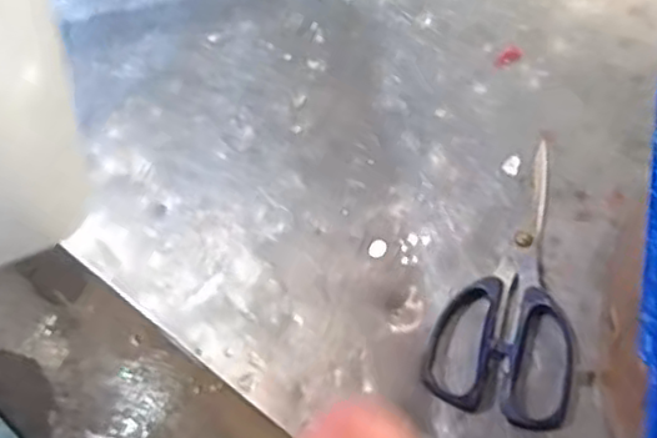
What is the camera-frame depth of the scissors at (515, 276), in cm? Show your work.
Edge pixels: (545, 140), (455, 408)
Physical size parallel to the image plane ≈ 17.9 cm
Size in pixels = √((545 - 455)² + (408 - 140)²) = 283 px
Focal length ≈ 770 px
Distance = focal length · physical size / size in pixels = 770 · 17.9 / 283 = 48.7 cm
